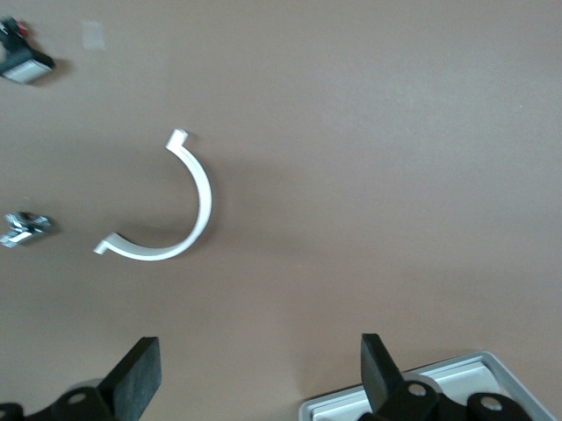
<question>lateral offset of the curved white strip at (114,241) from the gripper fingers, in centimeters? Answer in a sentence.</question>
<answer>To be in line with the curved white strip at (114,241), the fingertips should slide 20.9 centimeters to the left.</answer>
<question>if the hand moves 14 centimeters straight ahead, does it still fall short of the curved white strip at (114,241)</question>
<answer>yes</answer>
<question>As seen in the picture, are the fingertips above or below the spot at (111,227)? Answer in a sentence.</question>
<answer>The fingertips appear below the spot at (111,227) in the picture.</answer>
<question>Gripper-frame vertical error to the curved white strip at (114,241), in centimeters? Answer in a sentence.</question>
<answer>Seen from the wrist camera, the curved white strip at (114,241) sits off the gripper axis vertically, at 0.3 centimeters up.</answer>
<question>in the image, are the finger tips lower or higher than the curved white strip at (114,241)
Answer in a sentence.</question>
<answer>The finger tips are lower in the image.</answer>
